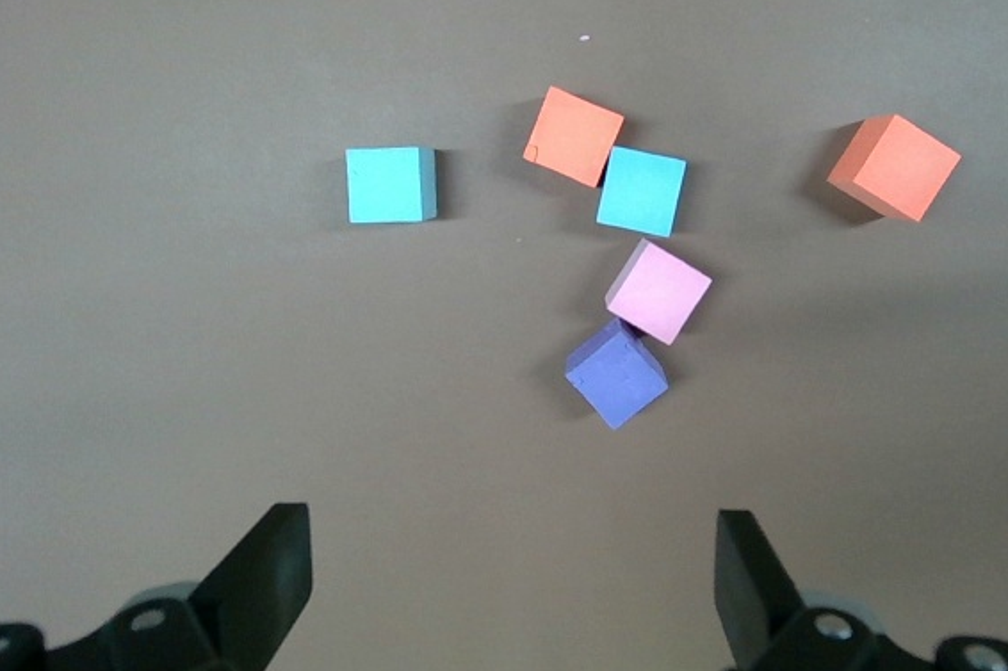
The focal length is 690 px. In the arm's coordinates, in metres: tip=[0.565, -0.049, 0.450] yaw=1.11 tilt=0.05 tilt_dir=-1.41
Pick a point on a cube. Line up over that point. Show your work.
Cube: pixel (613, 369)
Where the gripper would land: (569, 291)
Gap right in the image ≈ 0.037 m
Gap up in the image ≈ -0.056 m
Image right, in the arm's axes = (cos(yaw), sin(yaw)) = (cos(1.11), sin(1.11)) = (0.445, 0.896)
Image up, in the arm's axes = (-sin(yaw), cos(yaw)) = (-0.896, 0.445)
Move = gap right × image right + gap up × image up = 0.037 × (0.445, 0.896) + (-0.056) × (-0.896, 0.445) = (0.067, 0.008) m
New position = tip + move = (0.565, -0.049) + (0.067, 0.008) = (0.632, -0.041) m
Length of the move = √(0.067² + 0.008²) = 0.067 m
Already lined up (within 0.02 m)? 0.067 ≥ 0.02, so no
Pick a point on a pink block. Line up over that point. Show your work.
Pink block: pixel (656, 289)
Where the gripper would land: (569, 291)
Gap right in the image ≈ 0.072 m
Gap up in the image ≈ 0.010 m
Image right, in the arm's axes = (cos(yaw), sin(yaw)) = (cos(1.11), sin(1.11)) = (0.445, 0.896)
Image up, in the arm's axes = (-sin(yaw), cos(yaw)) = (-0.896, 0.445)
Move = gap right × image right + gap up × image up = 0.072 × (0.445, 0.896) + 0.010 × (-0.896, 0.445) = (0.023, 0.069) m
New position = tip + move = (0.565, -0.049) + (0.023, 0.069) = (0.588, 0.020) m
Length of the move = √(0.023² + 0.069²) = 0.073 m
Already lined up (within 0.02 m)? 0.073 ≥ 0.02, so no
